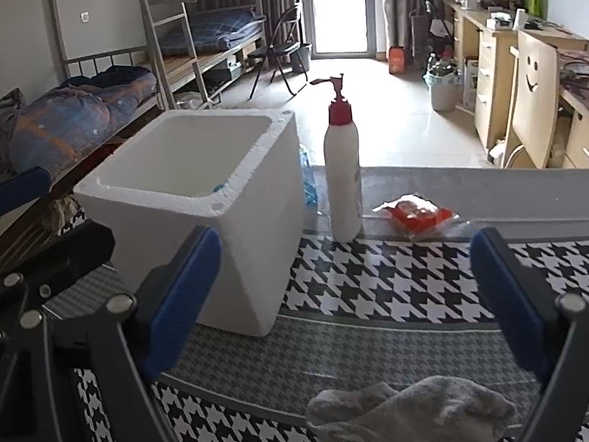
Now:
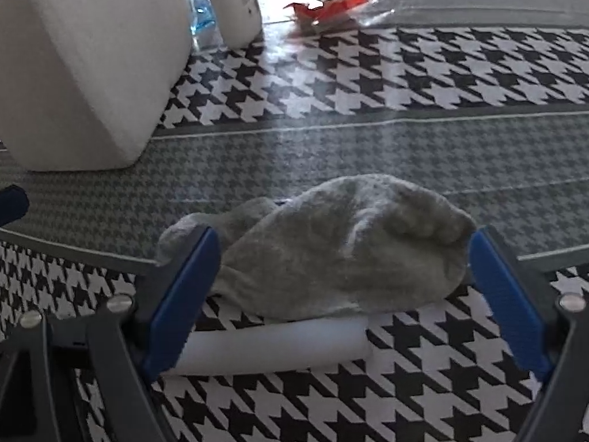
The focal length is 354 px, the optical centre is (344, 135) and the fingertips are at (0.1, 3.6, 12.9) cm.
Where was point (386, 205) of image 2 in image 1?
[468, 399]
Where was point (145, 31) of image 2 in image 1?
[282, 230]
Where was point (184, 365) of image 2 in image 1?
out of view
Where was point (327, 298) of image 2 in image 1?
out of view
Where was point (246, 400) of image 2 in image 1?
out of view
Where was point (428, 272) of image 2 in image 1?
[484, 433]
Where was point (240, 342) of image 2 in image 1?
out of view
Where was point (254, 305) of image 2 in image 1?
out of view
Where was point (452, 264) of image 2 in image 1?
[497, 428]
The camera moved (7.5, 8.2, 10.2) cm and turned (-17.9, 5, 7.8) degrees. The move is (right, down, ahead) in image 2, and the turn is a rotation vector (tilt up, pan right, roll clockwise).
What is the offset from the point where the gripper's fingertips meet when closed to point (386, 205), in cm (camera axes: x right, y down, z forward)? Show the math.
In image 1: (468, 399)
Lens distortion: too large to triangulate
Estimated depth: about 15.1 cm
Right of the camera = (x - centre x) * depth / focal length = (386 - 344) * 15.1 / 354 = 1.8 cm
Down from the camera = (y - centre y) * depth / focal length = (205 - 135) * 15.1 / 354 = 3.0 cm
Offset = (right, down, depth) - fingertips = (1.8, 3.0, 15.1) - (0.1, 3.6, 12.9) = (1.7, -0.6, 2.2) cm
Between the fingers? no
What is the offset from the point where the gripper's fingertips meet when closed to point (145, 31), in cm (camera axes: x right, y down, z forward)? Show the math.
In image 1: (282, 230)
Lens distortion: too large to triangulate
Estimated depth: about 24.2 cm
Right of the camera: about -16.0 cm
Down from the camera: about -8.3 cm
Offset = (right, down, depth) - fingertips = (-16.0, -8.3, 24.2) - (0.1, 3.6, 12.9) = (-16.1, -11.9, 11.3) cm
Between the fingers? no
